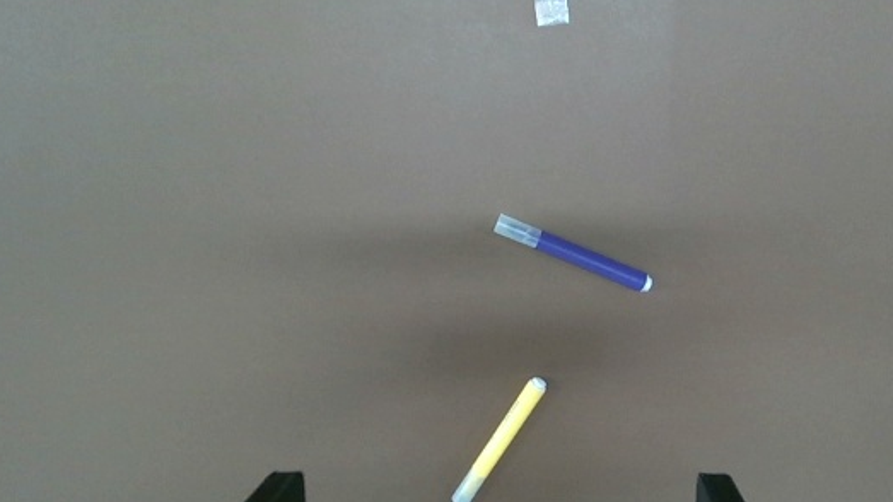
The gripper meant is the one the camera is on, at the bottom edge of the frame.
- Determine how far the end effector tips are from the pale scrap.
- ~403 mm.
- Measure the sideways offset of the yellow pen from the jaws.
- Left by 27 mm.
- fingertips to the yellow pen, forward component along the gripper's pointing direction only?
- ~375 mm.
